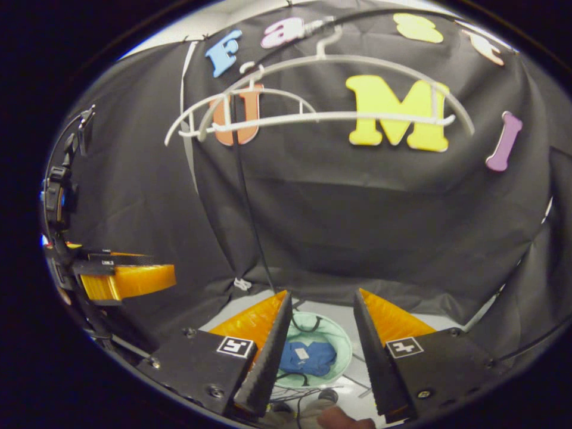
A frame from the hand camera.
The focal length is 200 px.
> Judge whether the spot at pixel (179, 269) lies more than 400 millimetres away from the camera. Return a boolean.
True
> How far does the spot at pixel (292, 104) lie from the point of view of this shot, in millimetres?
588 millimetres
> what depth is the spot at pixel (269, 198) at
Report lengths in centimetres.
85.3 centimetres
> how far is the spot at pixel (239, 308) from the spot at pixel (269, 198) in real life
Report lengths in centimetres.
82.2 centimetres
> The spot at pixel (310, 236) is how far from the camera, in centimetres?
88.2 centimetres
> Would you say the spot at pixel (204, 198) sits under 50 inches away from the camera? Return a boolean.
True
